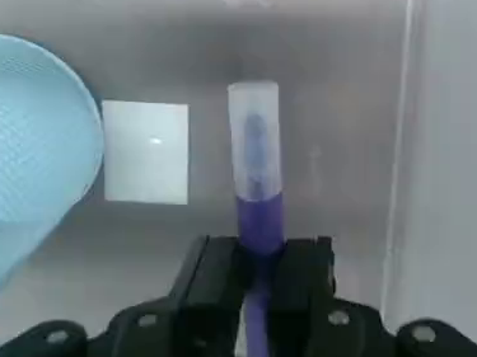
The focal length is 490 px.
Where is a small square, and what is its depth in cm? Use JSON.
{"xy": [144, 134], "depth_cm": 20.7}
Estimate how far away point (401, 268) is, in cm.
23.2
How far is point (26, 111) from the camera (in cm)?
15.7
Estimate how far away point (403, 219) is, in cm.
22.5
